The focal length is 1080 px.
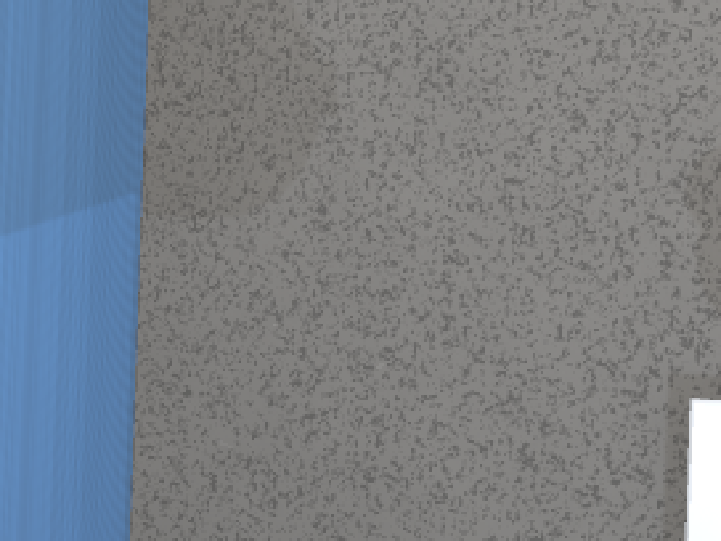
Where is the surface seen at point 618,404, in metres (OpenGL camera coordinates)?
(0.108, -0.056, -0.445)

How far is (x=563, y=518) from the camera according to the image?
450mm

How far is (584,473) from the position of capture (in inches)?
17.65

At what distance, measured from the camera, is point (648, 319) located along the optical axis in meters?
0.444

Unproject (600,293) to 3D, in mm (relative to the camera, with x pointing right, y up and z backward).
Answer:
(102, -10, -454)

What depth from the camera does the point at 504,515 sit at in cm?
46.1

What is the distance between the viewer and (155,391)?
54.4 cm

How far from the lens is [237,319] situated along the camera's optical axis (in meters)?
0.528

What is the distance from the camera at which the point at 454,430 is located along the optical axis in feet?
1.559

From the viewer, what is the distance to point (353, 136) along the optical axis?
0.512 meters

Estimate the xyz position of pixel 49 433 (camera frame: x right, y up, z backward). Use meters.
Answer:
(-0.152, -0.080, -0.541)

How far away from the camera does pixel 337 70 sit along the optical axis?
51.9 centimetres
